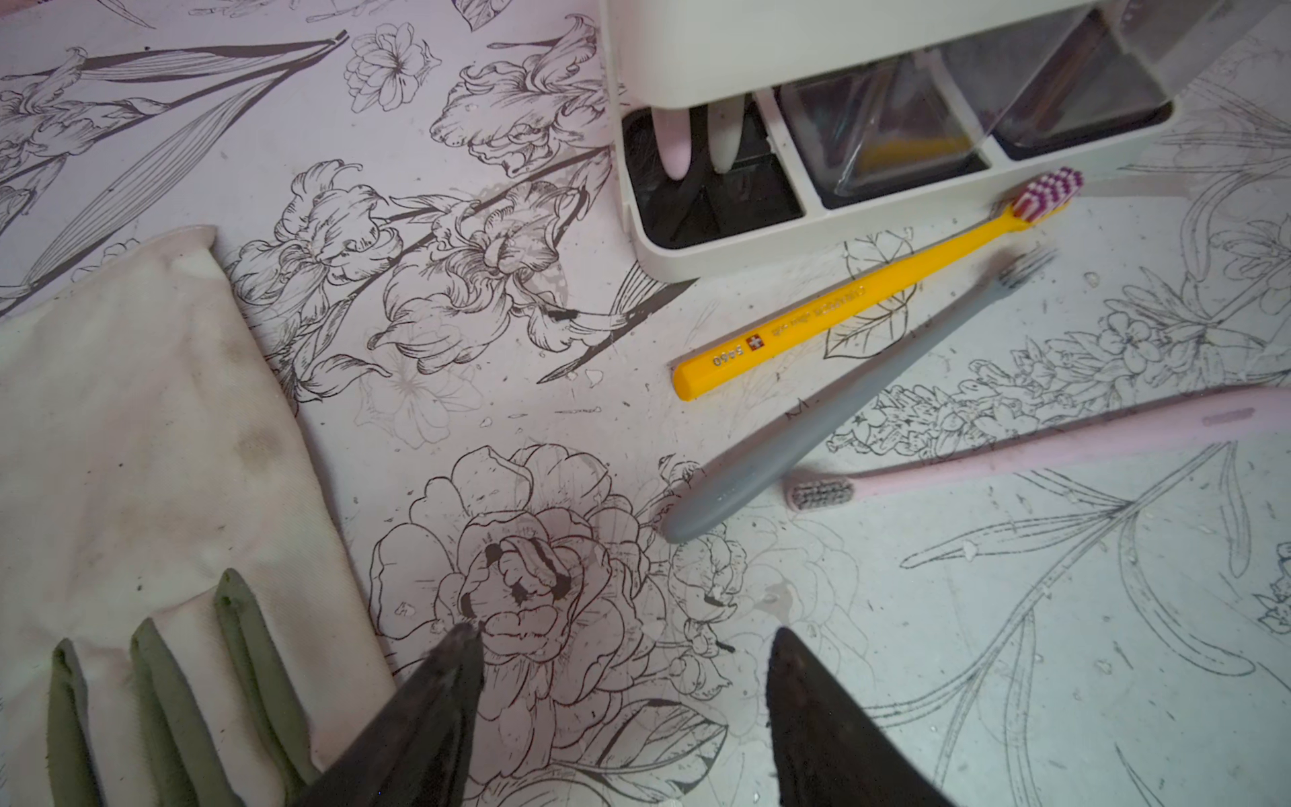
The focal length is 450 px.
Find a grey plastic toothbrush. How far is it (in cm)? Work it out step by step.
Pixel: (728, 489)
Edges: (664, 535), (1054, 251)
Apparent size = √((1054 - 664)² + (535 - 251)²) = 482 px
Actual size ≈ 18.4 cm
Distance = focal length · actual size / apparent size = 450 · 18.4 / 482 = 17.2 cm
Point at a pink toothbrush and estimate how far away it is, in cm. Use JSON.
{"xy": [1127, 432], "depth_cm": 15.9}
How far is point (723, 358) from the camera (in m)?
0.177
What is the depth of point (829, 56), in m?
0.111
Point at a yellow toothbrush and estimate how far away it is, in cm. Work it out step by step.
Pixel: (706, 371)
Edges: (674, 388), (1082, 177)
Apparent size = √((1082 - 674)² + (388 - 177)²) = 459 px
Actual size ≈ 18.0 cm
Distance = focal length · actual size / apparent size = 450 · 18.0 / 459 = 17.6 cm
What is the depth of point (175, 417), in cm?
18.4
